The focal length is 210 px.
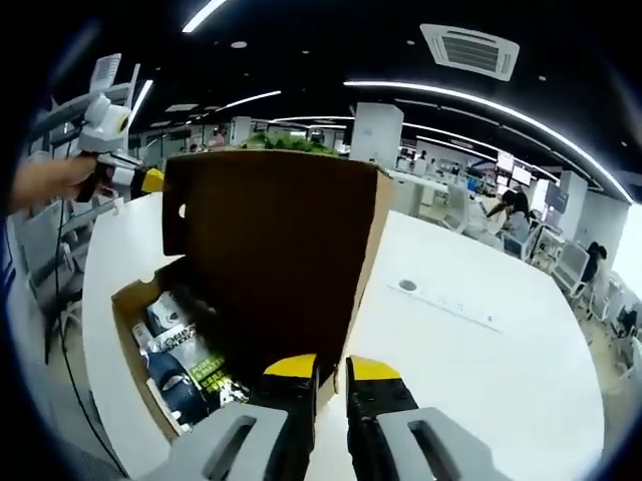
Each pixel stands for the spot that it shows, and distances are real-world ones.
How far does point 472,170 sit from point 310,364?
22.351ft

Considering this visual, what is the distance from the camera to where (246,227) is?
20.0 centimetres

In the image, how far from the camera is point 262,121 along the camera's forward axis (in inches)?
202.26

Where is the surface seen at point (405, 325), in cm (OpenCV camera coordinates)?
(12.9, 11.9, 34.0)

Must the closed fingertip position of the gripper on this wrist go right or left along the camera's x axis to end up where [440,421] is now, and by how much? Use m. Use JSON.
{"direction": "right", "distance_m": 0.023}

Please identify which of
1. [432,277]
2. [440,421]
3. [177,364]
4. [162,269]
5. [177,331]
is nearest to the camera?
[440,421]

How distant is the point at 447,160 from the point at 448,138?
0.71 meters

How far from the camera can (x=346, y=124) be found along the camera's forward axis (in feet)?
16.43

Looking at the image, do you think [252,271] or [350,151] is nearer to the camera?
[252,271]

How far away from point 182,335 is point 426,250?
66.4 centimetres

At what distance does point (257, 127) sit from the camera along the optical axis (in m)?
5.16

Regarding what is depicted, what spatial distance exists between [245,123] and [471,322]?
22.298 ft

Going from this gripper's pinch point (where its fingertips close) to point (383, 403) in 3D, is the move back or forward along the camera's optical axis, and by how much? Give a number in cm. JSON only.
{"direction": "back", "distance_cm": 6.5}

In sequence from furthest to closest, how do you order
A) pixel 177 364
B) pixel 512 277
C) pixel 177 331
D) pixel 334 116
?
pixel 334 116 → pixel 512 277 → pixel 177 331 → pixel 177 364

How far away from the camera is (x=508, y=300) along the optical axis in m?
0.42

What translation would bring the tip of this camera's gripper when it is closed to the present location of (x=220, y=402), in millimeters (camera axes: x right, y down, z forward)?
(-109, 73, 7)

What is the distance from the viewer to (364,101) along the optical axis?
4315 mm

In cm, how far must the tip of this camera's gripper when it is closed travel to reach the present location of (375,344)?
19.8

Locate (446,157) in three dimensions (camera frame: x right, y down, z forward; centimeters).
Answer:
(343.0, -296.5, 514.0)

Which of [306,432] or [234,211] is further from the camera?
[234,211]

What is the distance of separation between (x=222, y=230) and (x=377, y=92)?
5.30 meters

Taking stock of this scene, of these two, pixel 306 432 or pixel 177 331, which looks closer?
pixel 306 432

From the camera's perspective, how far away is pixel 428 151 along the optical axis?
5.29 meters

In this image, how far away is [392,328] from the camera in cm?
33.3

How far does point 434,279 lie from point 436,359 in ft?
0.83

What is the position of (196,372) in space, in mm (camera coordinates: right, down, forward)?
(-133, 113, 154)

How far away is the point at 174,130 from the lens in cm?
396.6
